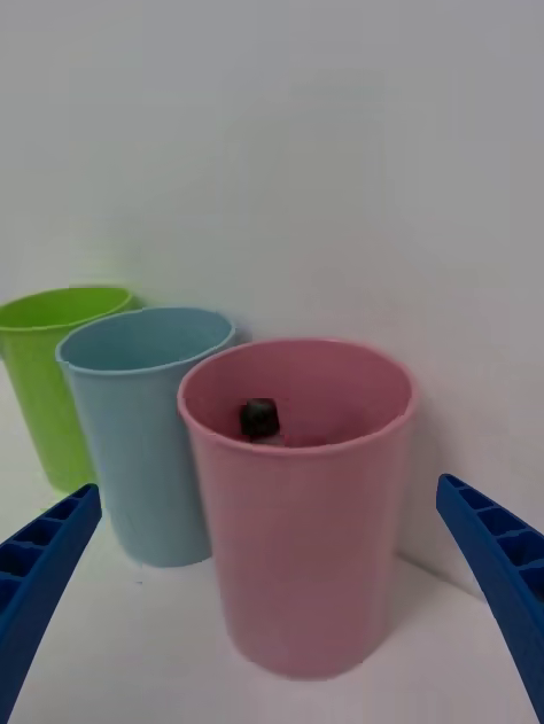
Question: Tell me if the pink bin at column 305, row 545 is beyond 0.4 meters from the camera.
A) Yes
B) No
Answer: B)

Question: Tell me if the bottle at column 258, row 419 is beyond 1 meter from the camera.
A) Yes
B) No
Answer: B)

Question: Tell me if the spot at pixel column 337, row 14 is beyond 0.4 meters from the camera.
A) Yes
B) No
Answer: B)

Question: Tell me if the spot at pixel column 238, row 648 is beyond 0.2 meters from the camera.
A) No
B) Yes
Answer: B)

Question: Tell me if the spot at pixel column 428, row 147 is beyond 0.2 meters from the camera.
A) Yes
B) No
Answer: A)

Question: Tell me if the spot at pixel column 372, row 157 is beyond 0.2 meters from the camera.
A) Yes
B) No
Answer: A)

